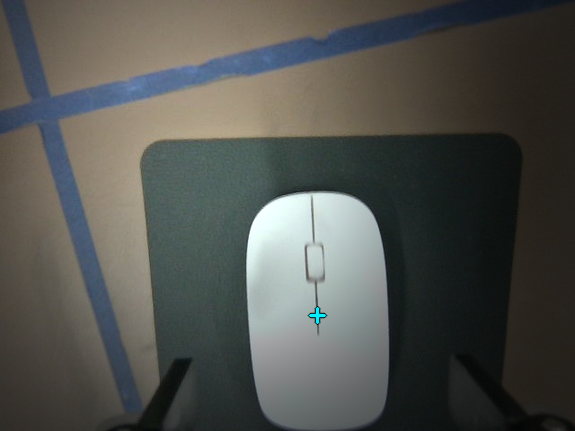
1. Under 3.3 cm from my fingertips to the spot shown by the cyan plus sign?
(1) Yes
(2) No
(1)
